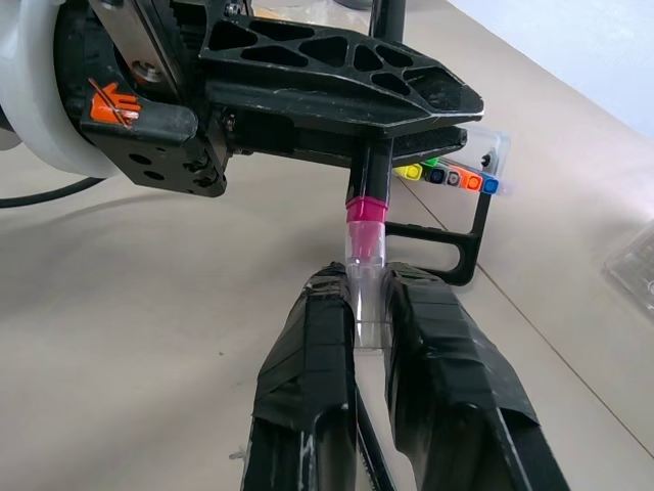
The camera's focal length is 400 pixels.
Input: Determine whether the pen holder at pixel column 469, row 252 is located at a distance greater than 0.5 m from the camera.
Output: no
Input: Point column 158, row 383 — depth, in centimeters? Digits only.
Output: 20
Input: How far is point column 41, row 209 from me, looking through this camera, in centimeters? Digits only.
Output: 26
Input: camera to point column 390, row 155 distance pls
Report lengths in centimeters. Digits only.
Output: 11
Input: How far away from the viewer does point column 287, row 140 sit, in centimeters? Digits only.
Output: 12
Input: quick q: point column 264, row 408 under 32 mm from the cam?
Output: no
